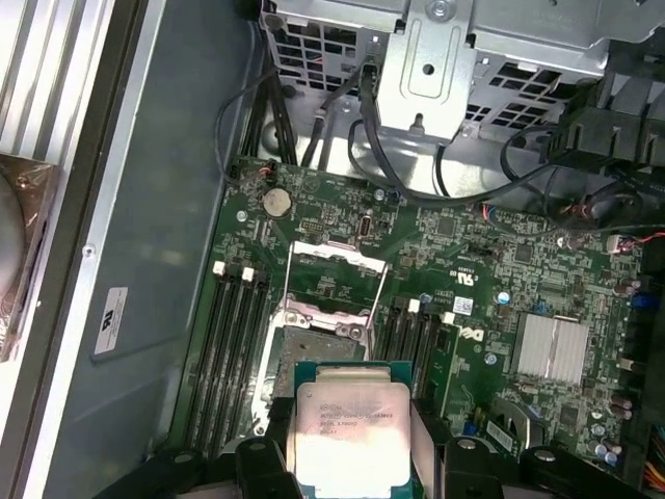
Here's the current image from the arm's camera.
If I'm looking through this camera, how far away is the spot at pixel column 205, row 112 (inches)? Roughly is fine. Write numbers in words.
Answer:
Nine inches
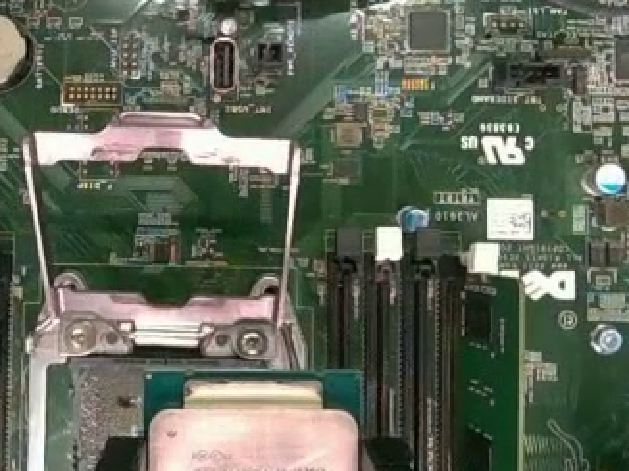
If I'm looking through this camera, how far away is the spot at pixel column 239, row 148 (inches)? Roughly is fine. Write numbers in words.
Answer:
Eight inches
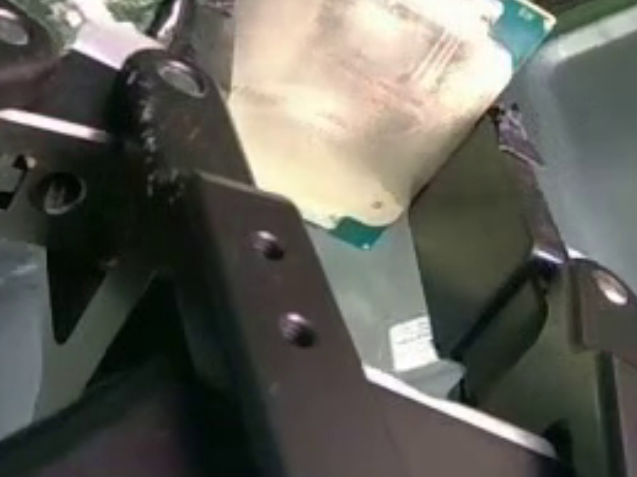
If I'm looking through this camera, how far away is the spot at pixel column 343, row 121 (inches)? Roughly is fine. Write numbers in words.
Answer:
Six inches
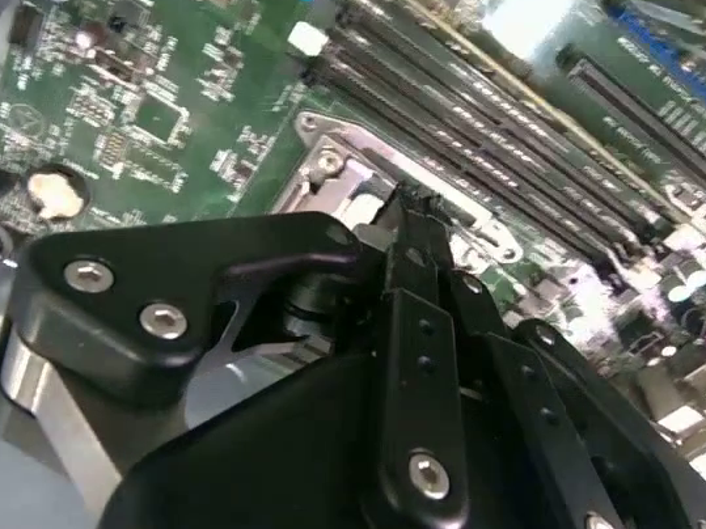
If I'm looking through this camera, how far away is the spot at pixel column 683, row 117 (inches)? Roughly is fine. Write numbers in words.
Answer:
Seven inches
